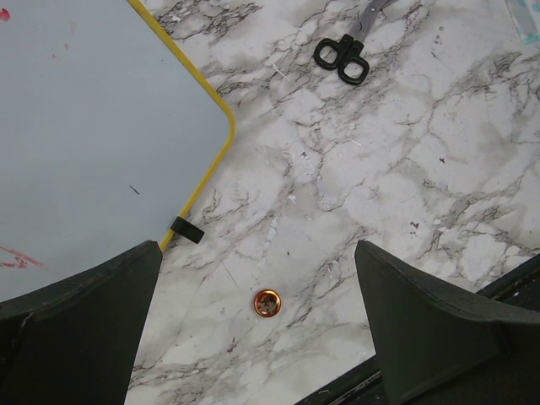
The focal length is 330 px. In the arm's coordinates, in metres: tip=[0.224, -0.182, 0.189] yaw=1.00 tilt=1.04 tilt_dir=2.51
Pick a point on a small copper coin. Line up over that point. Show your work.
Small copper coin: pixel (267, 303)
Going straight down, the gripper lands at: (246, 255)
Offset right in the picture ≈ 0.020 m
Offset up in the picture ≈ -0.044 m
Picture right, in the arm's axes = (cos(yaw), sin(yaw)) = (cos(1.00), sin(1.00)) = (0.540, 0.841)
Picture up, in the arm's axes = (-sin(yaw), cos(yaw)) = (-0.841, 0.540)
Move = offset right * picture right + offset up * picture up = 0.020 * (0.540, 0.841) + (-0.044) * (-0.841, 0.540) = (0.048, -0.007) m
Goal = tip + move = (0.224, -0.182) + (0.048, -0.007) = (0.272, -0.189) m
Distance to move = sqrt(0.048^2 + (-0.007)^2) = 0.049 m
Lined up before moving (within 0.02 m)? 0.049 >= 0.02, so no
